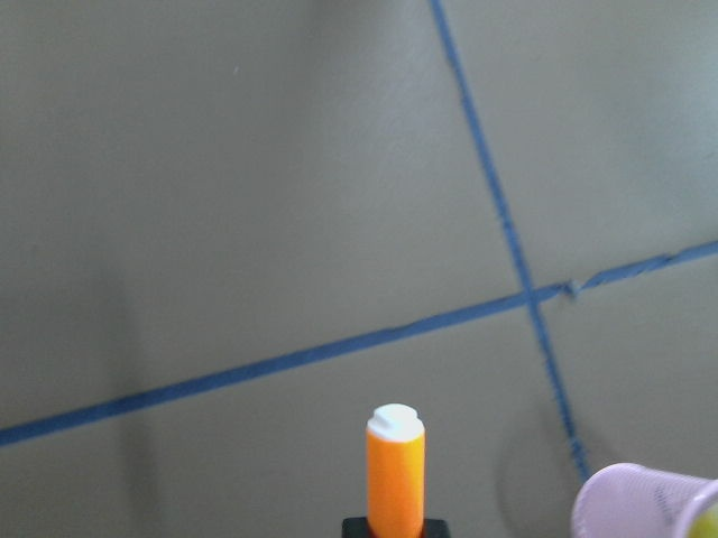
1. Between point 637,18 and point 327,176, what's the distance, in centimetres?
32.6 centimetres.
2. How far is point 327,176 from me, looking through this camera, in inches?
15.0 inches.
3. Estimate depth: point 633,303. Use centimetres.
40.1 centimetres.
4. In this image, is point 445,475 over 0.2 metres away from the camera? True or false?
True.
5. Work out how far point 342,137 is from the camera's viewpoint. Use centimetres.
39.0 centimetres.
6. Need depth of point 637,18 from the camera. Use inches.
18.3 inches.
